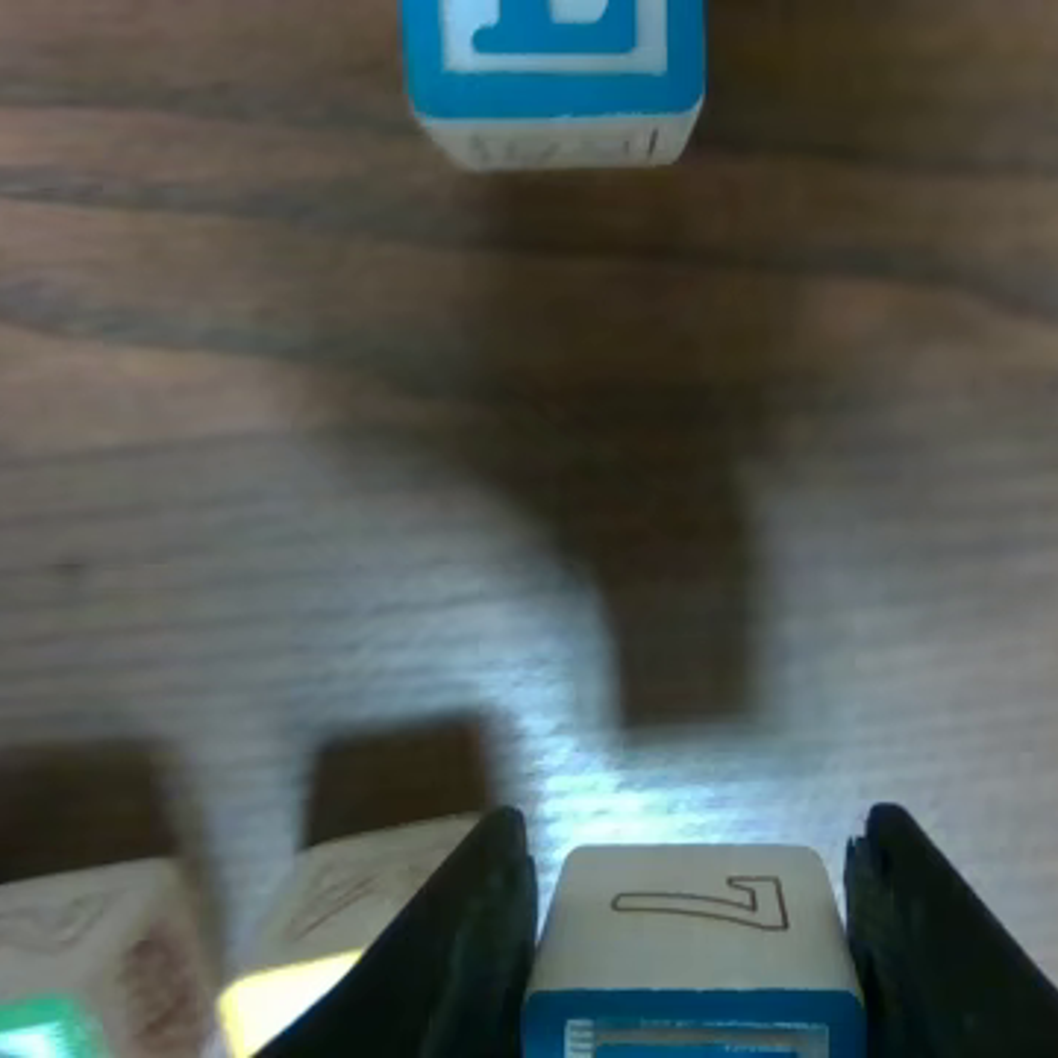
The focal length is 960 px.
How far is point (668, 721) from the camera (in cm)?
14.2
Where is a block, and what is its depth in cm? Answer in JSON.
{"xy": [689, 953], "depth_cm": 8.2}
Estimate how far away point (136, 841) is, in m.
0.140
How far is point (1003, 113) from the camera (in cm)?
12.8
